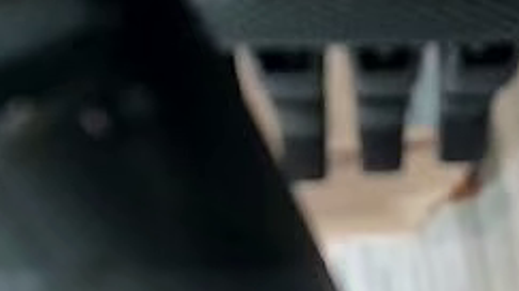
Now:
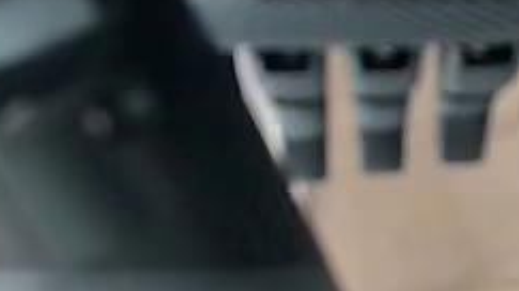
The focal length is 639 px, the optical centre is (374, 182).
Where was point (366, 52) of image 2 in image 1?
on the gripper
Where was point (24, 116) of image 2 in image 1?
on the gripper
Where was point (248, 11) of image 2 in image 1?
on the gripper
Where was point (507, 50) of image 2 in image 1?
on the gripper
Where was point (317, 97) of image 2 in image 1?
on the gripper
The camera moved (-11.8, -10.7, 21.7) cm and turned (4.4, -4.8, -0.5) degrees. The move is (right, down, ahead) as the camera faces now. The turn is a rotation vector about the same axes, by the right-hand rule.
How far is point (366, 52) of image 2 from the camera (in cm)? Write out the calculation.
Match in image 1: it moves with the camera, so can't triangulate
Estimated depth ≈ 12.5 cm
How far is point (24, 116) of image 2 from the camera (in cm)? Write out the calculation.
Match in image 1: it moves with the camera, so can't triangulate
Estimated depth ≈ 5.5 cm
